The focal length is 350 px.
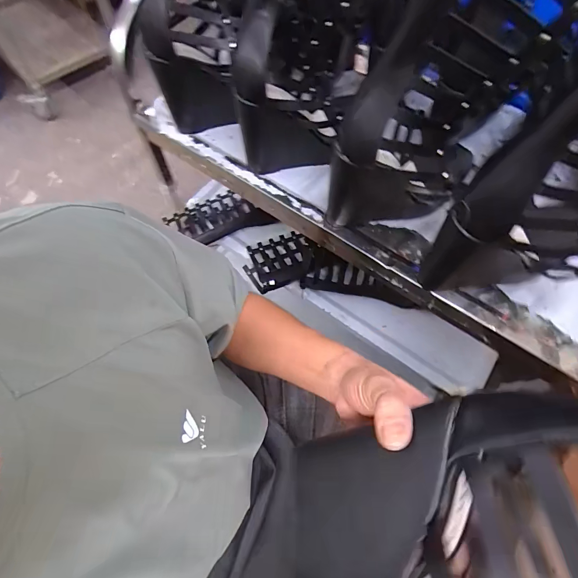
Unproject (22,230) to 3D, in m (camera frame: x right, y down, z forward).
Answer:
(-0.155, -0.034, 0.201)

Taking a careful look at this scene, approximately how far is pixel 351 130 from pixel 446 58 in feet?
0.344

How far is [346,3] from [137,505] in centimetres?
53.0

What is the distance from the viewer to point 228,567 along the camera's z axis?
45.4 centimetres

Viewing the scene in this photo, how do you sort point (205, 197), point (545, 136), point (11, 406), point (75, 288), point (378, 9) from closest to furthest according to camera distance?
1. point (11, 406)
2. point (75, 288)
3. point (545, 136)
4. point (378, 9)
5. point (205, 197)

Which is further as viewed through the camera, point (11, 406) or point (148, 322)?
point (148, 322)

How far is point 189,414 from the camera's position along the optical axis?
0.275 m

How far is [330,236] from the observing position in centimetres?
53.6

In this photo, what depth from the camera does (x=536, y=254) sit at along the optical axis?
35.3 centimetres

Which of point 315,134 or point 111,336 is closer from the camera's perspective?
point 111,336

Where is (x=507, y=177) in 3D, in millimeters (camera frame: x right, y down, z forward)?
(198, -100, 312)

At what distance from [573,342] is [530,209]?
253 millimetres

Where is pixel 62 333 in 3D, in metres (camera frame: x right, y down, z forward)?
(-0.128, 0.025, 0.196)

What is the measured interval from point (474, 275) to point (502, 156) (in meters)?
0.164

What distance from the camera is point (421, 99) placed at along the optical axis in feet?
1.132

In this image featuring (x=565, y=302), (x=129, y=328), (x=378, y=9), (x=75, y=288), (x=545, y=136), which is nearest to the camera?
(x=75, y=288)

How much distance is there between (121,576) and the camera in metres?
0.237

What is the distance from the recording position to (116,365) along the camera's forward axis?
0.217 metres

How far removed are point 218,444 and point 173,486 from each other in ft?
0.157

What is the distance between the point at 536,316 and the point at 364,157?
0.321m

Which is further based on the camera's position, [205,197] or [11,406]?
[205,197]

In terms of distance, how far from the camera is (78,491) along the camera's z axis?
0.624 feet

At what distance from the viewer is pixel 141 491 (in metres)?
0.233
